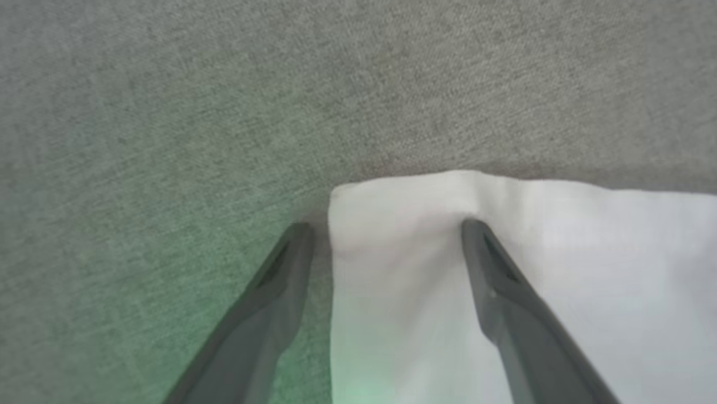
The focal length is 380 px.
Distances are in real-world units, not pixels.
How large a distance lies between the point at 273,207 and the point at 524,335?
7.1 cm

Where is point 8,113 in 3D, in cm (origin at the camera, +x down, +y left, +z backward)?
(-2.5, 9.8, -10.9)

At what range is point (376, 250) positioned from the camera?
0.099 meters

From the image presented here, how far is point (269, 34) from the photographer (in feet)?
0.341

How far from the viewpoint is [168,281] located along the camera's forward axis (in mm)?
111

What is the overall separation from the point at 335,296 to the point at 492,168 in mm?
56

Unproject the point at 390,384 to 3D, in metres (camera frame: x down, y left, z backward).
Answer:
(0.047, -0.008, -0.102)

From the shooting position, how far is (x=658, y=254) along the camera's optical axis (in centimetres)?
9.4

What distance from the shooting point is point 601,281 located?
9.8 centimetres

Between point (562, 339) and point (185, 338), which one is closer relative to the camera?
point (562, 339)

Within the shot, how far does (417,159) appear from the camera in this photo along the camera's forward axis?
105mm

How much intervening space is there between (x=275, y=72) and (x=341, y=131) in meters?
0.025

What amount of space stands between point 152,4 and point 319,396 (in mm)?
118

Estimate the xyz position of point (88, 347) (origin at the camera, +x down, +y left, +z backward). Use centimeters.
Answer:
(4.0, 7.4, -11.2)

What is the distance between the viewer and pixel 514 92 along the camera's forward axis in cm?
10.3

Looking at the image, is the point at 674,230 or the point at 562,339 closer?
the point at 562,339

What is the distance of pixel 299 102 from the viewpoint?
0.106 meters

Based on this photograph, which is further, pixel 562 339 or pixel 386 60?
pixel 386 60

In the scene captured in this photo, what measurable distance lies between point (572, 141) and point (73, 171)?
0.466 feet

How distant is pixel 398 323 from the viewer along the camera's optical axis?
0.101 metres
